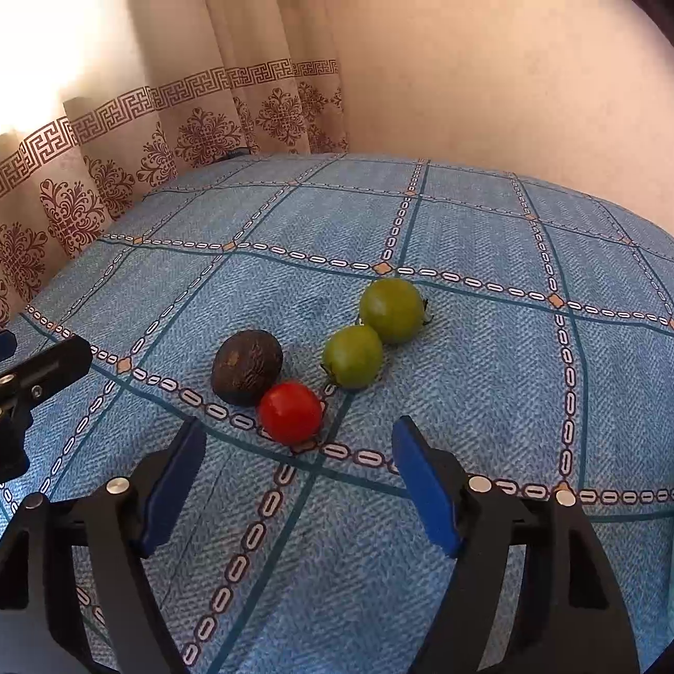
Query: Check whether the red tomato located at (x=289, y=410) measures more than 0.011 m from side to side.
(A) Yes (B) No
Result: A
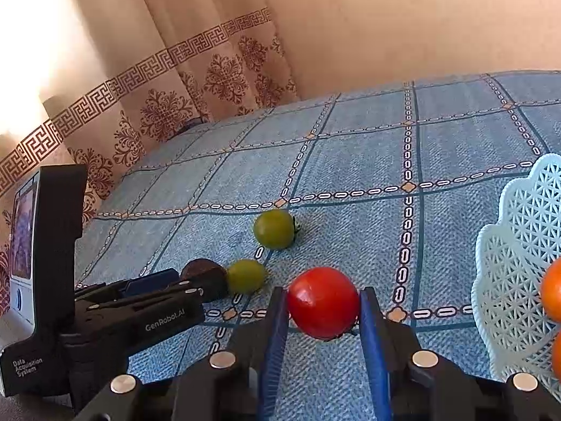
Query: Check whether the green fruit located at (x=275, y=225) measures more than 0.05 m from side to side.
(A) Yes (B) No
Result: B
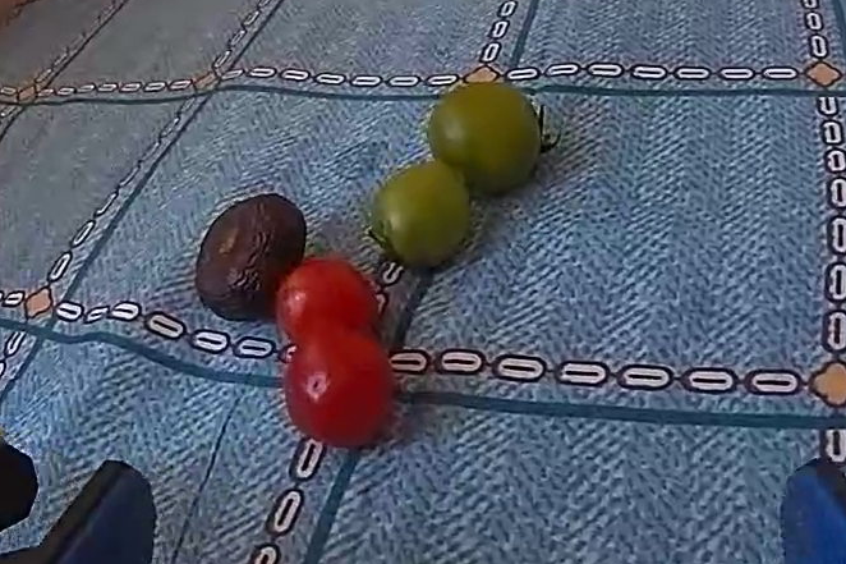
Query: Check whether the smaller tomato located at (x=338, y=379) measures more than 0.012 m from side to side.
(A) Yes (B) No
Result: A
